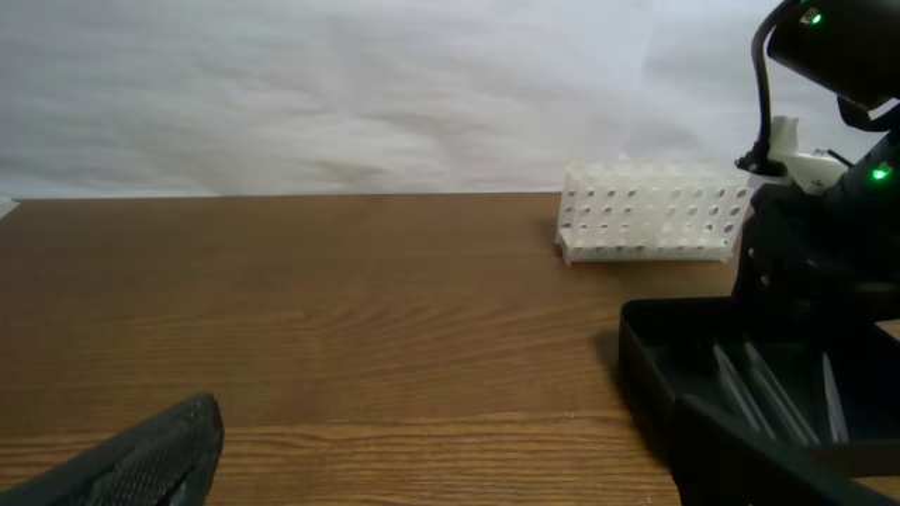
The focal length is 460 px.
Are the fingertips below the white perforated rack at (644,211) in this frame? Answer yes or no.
Yes.
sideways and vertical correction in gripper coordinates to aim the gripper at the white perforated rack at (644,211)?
Right: 195 mm / down: 90 mm.
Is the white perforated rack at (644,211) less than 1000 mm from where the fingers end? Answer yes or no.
Yes.
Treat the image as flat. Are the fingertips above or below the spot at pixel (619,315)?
Below.
